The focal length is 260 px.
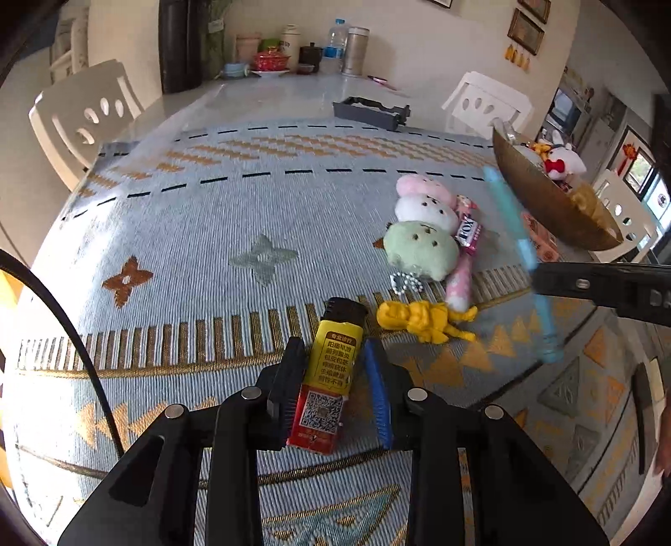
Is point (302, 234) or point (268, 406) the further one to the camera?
point (302, 234)

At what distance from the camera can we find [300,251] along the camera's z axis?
0.17 metres

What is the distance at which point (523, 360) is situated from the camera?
13.9 centimetres

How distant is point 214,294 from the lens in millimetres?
140

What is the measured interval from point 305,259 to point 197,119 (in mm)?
341

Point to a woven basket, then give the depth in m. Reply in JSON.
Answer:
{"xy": [541, 193], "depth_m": 0.206}

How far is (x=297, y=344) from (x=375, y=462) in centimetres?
6.9

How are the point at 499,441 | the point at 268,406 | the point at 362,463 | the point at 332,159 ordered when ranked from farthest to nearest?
the point at 332,159, the point at 362,463, the point at 268,406, the point at 499,441

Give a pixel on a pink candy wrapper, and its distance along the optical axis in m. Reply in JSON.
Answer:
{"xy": [464, 256], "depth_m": 0.164}

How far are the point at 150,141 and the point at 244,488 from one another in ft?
1.21

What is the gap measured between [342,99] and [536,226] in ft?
1.39

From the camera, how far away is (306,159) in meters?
0.24

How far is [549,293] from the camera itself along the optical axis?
0.11m

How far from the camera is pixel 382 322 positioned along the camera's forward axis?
13.6cm

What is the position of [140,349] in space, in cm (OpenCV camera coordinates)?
(-10.7, 3.8, 11.1)

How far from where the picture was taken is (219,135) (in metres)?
0.27

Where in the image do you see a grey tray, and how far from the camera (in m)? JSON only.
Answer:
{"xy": [371, 111], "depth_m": 0.314}

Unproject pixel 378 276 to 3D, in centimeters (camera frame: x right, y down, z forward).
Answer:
(2.9, -0.3, 16.5)

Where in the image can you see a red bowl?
(271,61)

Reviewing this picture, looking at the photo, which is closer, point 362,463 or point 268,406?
point 268,406

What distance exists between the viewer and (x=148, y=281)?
137mm
